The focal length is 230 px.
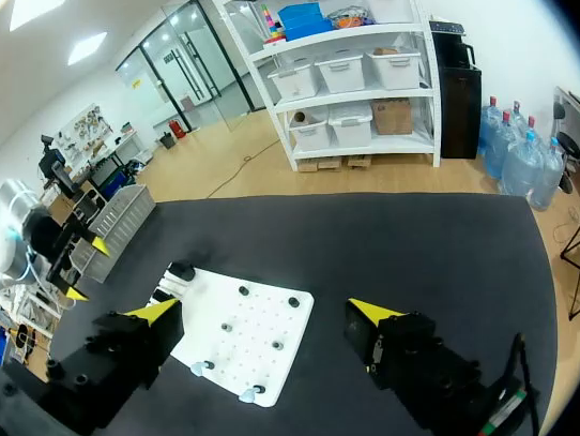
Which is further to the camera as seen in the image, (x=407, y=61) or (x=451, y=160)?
(x=451, y=160)

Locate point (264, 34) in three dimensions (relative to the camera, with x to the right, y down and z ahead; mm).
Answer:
(-150, -1339, 1243)

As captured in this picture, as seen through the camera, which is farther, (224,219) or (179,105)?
(179,105)

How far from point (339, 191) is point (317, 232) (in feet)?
4.05

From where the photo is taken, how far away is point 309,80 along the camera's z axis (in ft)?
4.15

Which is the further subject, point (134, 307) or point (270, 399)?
point (134, 307)

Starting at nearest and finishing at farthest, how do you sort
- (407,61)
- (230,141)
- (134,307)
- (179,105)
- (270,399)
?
(270,399)
(134,307)
(407,61)
(230,141)
(179,105)

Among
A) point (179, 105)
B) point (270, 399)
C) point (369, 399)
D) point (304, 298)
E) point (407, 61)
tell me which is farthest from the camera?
point (179, 105)

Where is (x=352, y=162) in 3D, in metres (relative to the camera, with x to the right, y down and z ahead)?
(0.472, -0.417, 1.623)

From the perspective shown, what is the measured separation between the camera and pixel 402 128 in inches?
56.32

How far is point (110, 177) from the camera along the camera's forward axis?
111.36 inches

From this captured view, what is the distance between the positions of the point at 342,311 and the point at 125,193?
0.82 m

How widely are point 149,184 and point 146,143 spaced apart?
1.53 meters

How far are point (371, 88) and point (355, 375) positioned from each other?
1458 millimetres

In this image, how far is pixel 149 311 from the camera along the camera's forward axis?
0.08 m

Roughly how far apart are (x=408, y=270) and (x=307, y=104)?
1388mm

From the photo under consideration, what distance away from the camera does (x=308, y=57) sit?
144.1 cm

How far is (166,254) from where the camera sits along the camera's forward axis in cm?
44.7

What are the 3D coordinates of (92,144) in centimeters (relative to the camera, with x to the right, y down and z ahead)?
(-339.4, -134.4, 266.0)

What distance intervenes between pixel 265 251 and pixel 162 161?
381.9 cm

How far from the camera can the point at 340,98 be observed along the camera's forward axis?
1.27 meters

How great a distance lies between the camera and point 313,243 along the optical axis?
34.4 centimetres

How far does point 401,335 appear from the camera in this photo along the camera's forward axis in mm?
63
